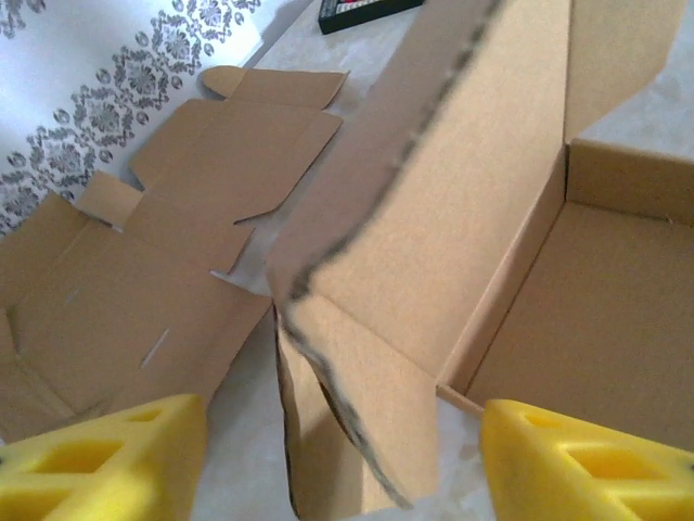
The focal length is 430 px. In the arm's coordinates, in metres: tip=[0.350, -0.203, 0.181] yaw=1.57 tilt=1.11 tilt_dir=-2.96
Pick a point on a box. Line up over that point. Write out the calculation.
Box: at (514, 263)
Going straight down, the gripper lands at: (366, 437)
Offset right in the image ≈ 0.056 m
Offset up in the image ≈ 0.111 m
Image right, in the arm's axes = (cos(yaw), sin(yaw)) = (cos(1.57), sin(1.57)) = (0.001, 1.000)
Image up, in the arm's axes = (-sin(yaw), cos(yaw)) = (-1.000, 0.001)
Move = offset right × image right + offset up × image up = 0.056 × (0.001, 1.000) + 0.111 × (-1.000, 0.001) = (-0.111, 0.056) m
New position = tip + move = (0.350, -0.203) + (-0.111, 0.056) = (0.239, -0.147) m
Distance to move = √((-0.111)² + 0.056²) = 0.124 m
Lined up before moving (within 0.02 m)? 0.124 ≥ 0.02, so no
